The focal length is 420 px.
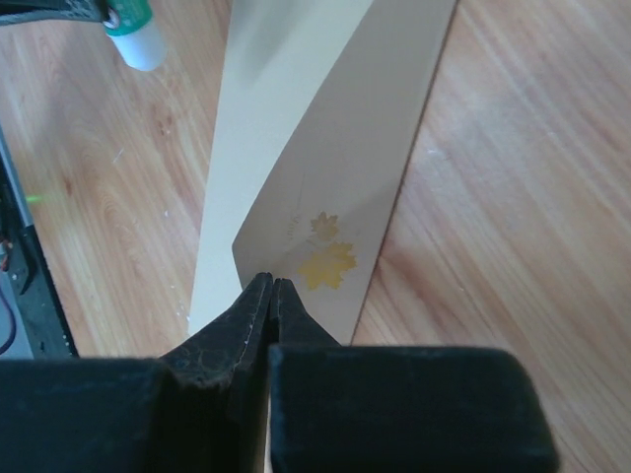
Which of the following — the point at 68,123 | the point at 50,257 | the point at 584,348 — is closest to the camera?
the point at 584,348

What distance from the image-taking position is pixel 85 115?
1.055 ft

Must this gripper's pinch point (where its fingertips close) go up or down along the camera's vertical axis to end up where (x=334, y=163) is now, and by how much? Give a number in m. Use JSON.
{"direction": "up", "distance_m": 0.043}

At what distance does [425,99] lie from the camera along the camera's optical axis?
14.8 centimetres

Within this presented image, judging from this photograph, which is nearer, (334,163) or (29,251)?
(334,163)

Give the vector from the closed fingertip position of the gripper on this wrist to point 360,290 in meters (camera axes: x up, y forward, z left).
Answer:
(-0.004, 0.021, -0.032)

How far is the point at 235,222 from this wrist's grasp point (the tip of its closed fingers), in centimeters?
8.2

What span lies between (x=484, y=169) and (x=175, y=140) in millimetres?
180

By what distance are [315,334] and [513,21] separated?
110 millimetres

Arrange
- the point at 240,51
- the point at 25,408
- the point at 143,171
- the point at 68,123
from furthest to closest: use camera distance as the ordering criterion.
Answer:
the point at 68,123
the point at 143,171
the point at 240,51
the point at 25,408

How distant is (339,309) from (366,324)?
0.017 m

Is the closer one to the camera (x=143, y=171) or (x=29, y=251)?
(x=143, y=171)

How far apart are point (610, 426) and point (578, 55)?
10.7 centimetres

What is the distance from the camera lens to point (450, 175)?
0.147m

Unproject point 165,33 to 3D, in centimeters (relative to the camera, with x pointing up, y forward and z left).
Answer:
(11.8, 24.0, 8.8)

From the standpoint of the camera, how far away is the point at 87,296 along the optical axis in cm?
37.0

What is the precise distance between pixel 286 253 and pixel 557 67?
0.100 metres

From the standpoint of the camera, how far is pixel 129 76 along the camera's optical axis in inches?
10.68

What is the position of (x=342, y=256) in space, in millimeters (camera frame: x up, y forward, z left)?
(-8, 160, -10)

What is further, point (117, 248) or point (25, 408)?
point (117, 248)

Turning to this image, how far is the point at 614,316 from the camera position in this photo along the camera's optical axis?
4.87 inches

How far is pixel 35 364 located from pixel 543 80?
140 millimetres

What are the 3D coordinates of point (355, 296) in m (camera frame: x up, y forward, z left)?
(-0.024, 0.170, -0.016)

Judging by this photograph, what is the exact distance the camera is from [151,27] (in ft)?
0.515

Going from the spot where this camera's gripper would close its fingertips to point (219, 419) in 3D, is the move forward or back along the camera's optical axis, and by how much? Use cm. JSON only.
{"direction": "back", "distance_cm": 9.9}

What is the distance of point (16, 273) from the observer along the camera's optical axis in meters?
0.466

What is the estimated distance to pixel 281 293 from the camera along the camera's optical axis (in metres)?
0.121
